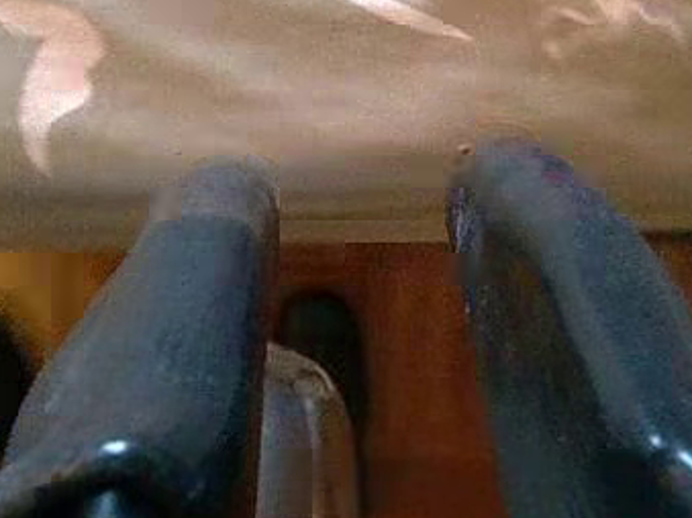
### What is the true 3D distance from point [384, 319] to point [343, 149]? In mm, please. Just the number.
493

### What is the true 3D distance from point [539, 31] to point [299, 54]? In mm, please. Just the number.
69

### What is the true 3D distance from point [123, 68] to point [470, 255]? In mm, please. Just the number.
177

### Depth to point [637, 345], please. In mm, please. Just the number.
61

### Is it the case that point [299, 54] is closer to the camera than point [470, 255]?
Nope.

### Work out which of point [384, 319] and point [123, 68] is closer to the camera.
point [123, 68]

